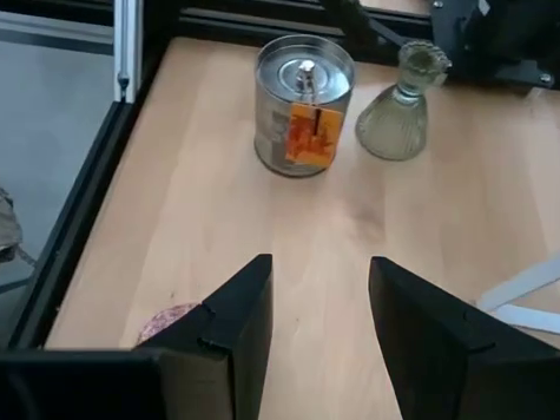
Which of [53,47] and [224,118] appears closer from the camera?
[224,118]

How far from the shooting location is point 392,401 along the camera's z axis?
256 millimetres

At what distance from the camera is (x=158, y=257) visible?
30.0cm

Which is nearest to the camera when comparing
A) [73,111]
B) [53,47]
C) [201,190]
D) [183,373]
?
[183,373]

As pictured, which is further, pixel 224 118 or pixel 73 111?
pixel 73 111

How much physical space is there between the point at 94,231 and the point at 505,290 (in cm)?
30.9

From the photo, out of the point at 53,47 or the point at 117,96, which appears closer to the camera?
the point at 117,96

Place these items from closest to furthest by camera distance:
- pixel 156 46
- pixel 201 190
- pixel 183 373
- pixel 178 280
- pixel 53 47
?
pixel 183 373 < pixel 178 280 < pixel 201 190 < pixel 156 46 < pixel 53 47

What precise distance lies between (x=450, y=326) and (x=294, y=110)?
219mm

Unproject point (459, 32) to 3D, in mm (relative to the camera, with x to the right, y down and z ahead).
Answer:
(202, -200, 422)

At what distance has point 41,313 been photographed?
272 mm

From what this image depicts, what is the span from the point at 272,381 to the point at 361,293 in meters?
0.092

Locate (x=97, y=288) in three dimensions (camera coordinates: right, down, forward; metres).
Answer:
(-0.135, 0.058, 0.286)

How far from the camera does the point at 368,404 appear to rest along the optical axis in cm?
25.4

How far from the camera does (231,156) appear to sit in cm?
35.1

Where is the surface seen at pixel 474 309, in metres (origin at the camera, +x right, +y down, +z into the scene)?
(0.038, 0.019, 0.073)

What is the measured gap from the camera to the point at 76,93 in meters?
1.499

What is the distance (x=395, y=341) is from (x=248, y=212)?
24.5 centimetres

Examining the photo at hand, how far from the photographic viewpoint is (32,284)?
0.282 metres

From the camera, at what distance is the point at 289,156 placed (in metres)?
0.296

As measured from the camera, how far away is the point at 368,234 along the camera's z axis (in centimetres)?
31.8

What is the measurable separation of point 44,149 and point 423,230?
1429mm

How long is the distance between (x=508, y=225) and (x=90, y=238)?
1.158 ft
